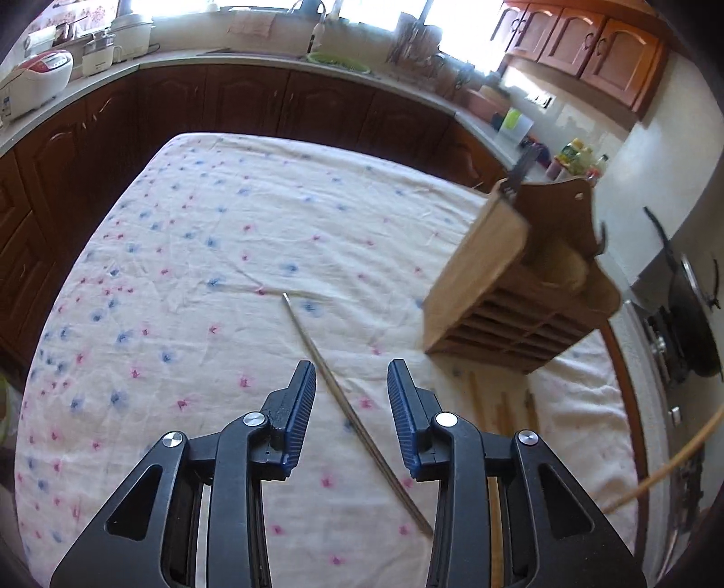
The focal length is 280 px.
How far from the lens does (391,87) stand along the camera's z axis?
2.920 ft

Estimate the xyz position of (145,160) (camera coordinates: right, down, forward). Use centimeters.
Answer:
(-99.7, -67.6, 98.6)

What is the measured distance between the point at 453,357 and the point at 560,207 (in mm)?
166

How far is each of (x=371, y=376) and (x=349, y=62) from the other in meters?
1.408

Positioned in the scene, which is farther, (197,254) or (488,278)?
(197,254)

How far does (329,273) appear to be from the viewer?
10.24 inches

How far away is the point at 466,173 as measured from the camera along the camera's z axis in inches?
35.11

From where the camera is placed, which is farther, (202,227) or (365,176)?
(365,176)

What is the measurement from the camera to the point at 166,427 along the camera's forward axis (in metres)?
0.141

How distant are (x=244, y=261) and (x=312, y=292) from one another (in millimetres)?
69

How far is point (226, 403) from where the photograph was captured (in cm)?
16.6

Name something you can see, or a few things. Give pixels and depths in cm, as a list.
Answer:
- flowered cloth (204, 253): 23.1 cm
- metal chopstick (349, 414): 18.7 cm
- wooden holder (512, 290): 16.6 cm

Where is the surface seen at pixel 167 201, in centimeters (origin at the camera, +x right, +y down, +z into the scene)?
(-20.5, -10.8, 25.6)

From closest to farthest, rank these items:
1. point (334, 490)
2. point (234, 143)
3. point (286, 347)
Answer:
point (334, 490) → point (286, 347) → point (234, 143)

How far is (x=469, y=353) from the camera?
234mm

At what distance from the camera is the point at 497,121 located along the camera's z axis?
1059mm

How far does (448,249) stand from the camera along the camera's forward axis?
342 millimetres

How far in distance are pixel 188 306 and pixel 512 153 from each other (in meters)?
1.089
